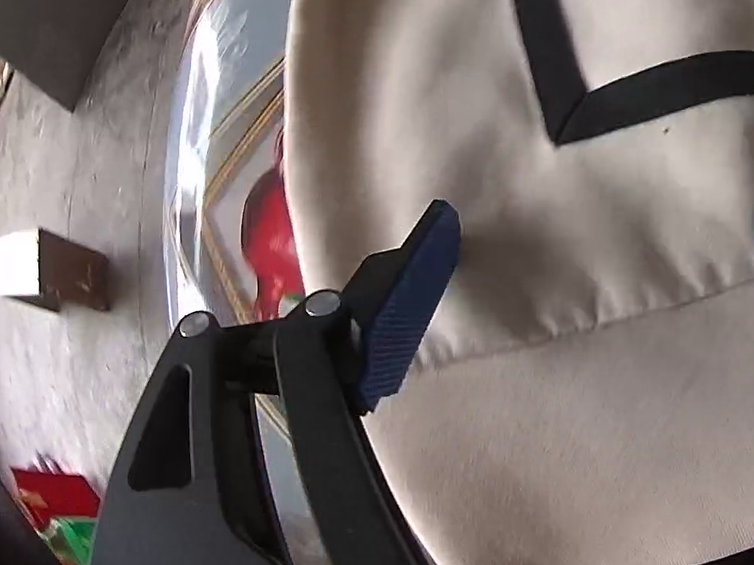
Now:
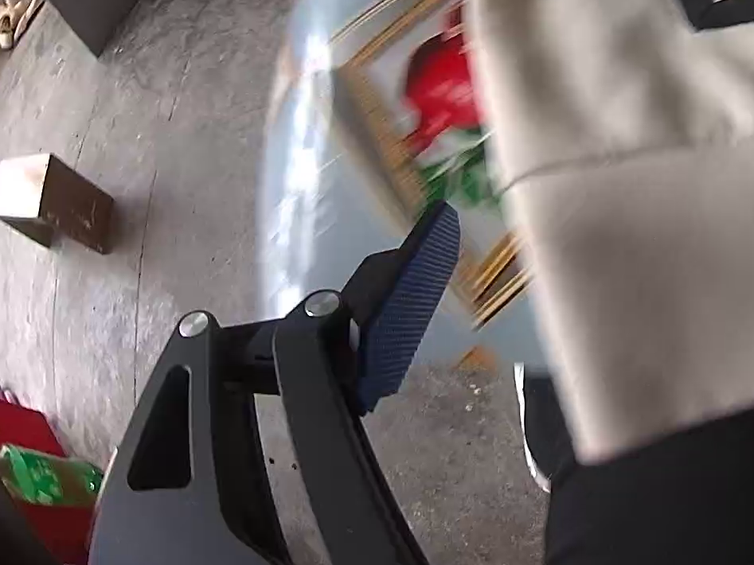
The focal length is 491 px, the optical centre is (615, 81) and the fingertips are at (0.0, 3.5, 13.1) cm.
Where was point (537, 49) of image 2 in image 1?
[354, 205]
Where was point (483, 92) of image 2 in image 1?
[301, 266]
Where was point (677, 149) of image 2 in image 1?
[514, 350]
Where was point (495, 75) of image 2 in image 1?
[304, 251]
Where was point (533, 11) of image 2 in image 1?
[354, 142]
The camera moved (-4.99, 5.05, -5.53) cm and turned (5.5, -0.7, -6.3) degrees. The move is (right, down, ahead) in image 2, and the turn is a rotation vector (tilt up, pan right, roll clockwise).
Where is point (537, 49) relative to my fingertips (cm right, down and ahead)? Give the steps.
Match in image 1: (354, 205)
Lens distortion: too large to triangulate
Depth ≈ 17.7 cm
Right of the camera = (x - centre x) × depth / focal length = (537 - 615) × 17.7 / 491 = -2.8 cm
Down from the camera = (y - centre y) × depth / focal length = (49 - 81) × 17.7 / 491 = -1.2 cm
From the fingertips = (right, down, depth) - fingertips = (-2.8, -1.2, 17.7) - (0.0, 3.5, 13.1) = (-2.8, -4.7, 4.6) cm
Between the fingers? no
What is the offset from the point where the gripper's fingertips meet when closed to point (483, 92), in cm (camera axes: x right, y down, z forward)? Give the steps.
Match in image 1: (301, 266)
Lens distortion: too large to triangulate
Depth ≈ 16.4 cm
Right of the camera = (x - centre x) × depth / focal length = (483 - 615) × 16.4 / 491 = -4.4 cm
Down from the camera = (y - centre y) × depth / focal length = (92 - 81) × 16.4 / 491 = 0.4 cm
From the fingertips = (right, down, depth) - fingertips = (-4.4, 0.4, 16.4) - (0.0, 3.5, 13.1) = (-4.4, -3.1, 3.3) cm
Between the fingers? no
